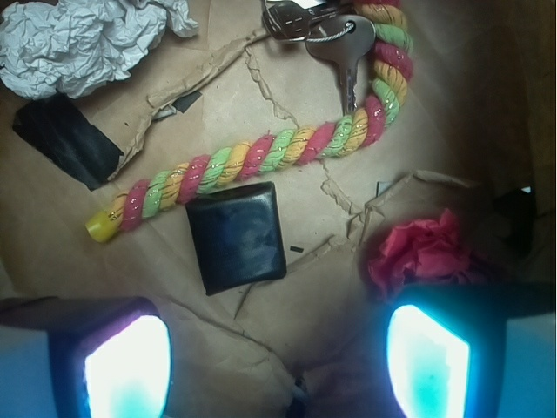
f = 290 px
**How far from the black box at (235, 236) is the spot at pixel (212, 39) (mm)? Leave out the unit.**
96

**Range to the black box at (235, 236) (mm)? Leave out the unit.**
132

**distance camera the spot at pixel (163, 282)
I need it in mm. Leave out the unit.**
149

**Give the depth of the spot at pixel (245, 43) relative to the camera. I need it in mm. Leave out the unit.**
137

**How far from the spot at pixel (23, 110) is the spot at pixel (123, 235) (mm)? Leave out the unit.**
78

